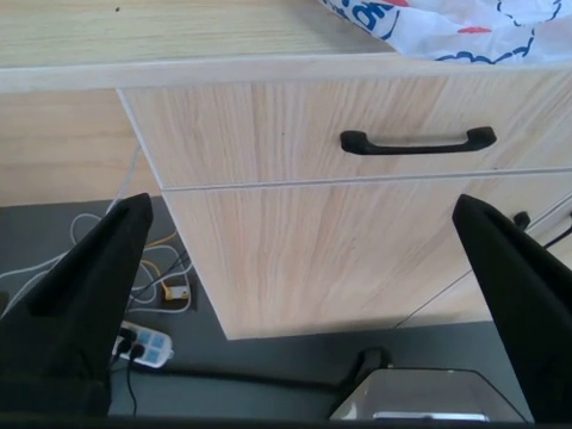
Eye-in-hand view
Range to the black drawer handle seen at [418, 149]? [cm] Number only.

31.3

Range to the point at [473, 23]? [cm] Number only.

20.4

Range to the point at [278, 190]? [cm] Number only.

37.0

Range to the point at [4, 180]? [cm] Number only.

101.6

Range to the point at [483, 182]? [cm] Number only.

40.4

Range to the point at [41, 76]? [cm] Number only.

22.5

